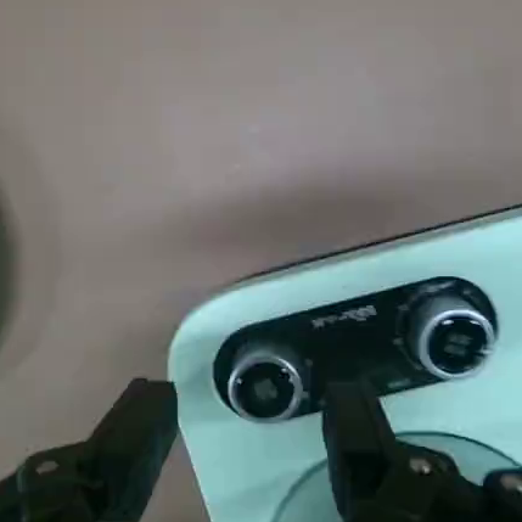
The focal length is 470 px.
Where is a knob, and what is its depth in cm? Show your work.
Position in the image: (450, 334)
Edge pixels: (418, 305), (480, 367)
Size in pixels = √((480 − 418)² + (367 − 305)²) = 88 px
True size ≈ 3.6 cm
Distance from the camera = focal length × true size / size in pixels = 470 × 3.6 / 88 = 19.2 cm
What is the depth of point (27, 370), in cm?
28.5
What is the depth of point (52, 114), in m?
0.263
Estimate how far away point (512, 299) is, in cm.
21.5
